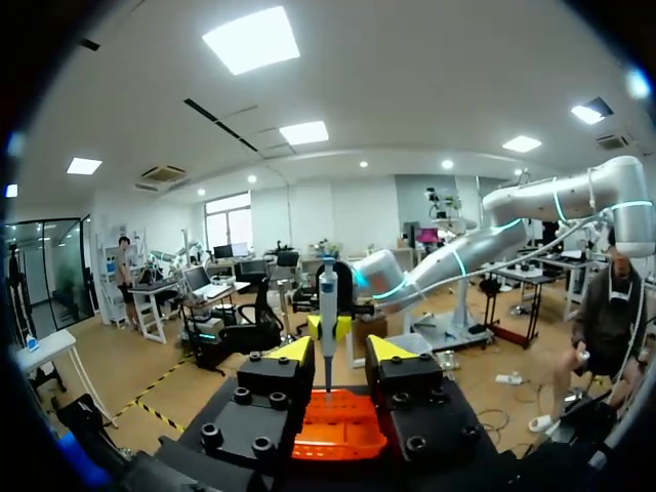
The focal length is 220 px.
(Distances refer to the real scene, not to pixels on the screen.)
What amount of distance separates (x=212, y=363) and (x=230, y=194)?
4.435 m

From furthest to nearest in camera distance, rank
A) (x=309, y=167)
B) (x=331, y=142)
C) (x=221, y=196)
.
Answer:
(x=221, y=196) > (x=309, y=167) > (x=331, y=142)

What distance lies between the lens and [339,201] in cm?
499.3

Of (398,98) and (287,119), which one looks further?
(287,119)

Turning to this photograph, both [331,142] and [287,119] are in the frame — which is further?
[331,142]

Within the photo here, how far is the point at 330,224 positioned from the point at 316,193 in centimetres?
83.5

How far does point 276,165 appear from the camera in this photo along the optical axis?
364.6 cm

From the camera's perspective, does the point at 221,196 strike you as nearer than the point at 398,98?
No

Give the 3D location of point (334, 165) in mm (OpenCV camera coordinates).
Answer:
(-80, -1829, 4107)

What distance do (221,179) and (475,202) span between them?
6.153 m

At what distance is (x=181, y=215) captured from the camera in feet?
15.337

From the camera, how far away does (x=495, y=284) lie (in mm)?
3158

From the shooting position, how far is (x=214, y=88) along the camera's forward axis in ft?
4.244

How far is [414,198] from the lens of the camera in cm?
498.2

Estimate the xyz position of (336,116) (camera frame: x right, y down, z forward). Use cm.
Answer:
(-2.5, -176.7, 233.2)

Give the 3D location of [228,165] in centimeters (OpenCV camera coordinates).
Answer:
(-203.4, -167.8, 338.5)

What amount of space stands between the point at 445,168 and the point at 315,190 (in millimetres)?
3178

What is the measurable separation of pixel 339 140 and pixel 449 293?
3.214 metres

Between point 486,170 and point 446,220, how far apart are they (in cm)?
395.6

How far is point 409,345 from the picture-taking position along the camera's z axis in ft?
5.326

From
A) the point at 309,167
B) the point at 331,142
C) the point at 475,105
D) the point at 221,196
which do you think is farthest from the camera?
the point at 221,196

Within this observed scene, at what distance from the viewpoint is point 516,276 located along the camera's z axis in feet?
4.917

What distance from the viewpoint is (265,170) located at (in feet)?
12.521
